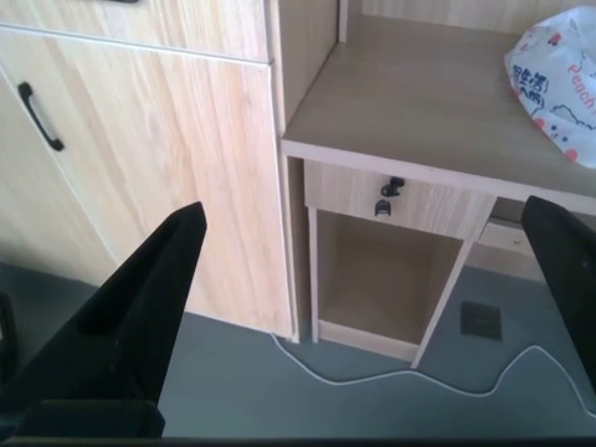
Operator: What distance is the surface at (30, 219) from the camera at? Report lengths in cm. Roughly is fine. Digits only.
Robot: 97
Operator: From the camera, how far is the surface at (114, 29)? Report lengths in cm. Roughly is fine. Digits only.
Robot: 53
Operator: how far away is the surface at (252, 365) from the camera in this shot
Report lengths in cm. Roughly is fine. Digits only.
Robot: 104
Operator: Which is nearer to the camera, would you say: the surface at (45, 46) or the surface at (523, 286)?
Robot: surface at (45, 46)
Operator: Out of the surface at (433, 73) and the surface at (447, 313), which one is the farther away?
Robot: surface at (447, 313)
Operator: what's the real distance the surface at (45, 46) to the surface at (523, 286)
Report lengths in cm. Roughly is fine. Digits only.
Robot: 119
